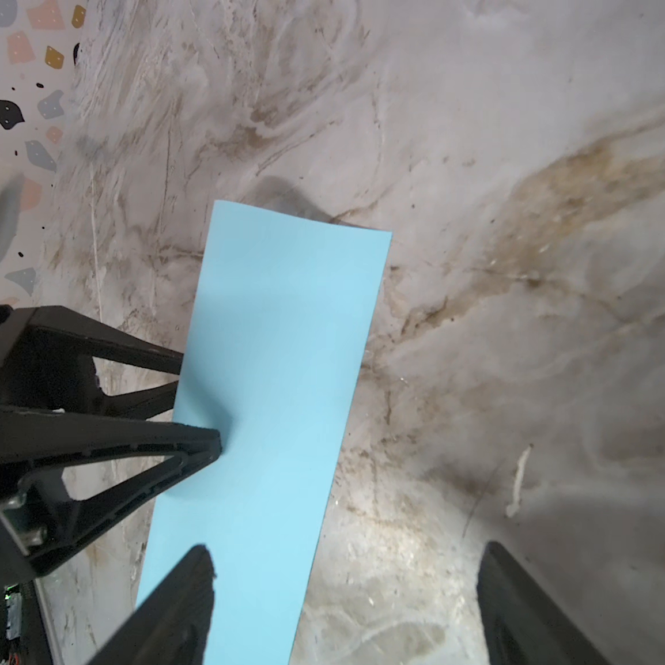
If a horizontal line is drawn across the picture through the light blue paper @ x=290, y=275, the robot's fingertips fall below it.
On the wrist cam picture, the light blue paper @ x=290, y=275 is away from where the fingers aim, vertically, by 3.9 cm up.
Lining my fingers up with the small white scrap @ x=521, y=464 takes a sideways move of 4.8 cm to the right.
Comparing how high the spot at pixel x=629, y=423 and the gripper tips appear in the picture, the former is higher.
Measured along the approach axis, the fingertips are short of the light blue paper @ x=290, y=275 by 9.4 cm.
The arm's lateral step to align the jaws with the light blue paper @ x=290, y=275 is 2.1 cm to the left.
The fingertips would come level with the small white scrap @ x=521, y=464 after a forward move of 1.7 cm.
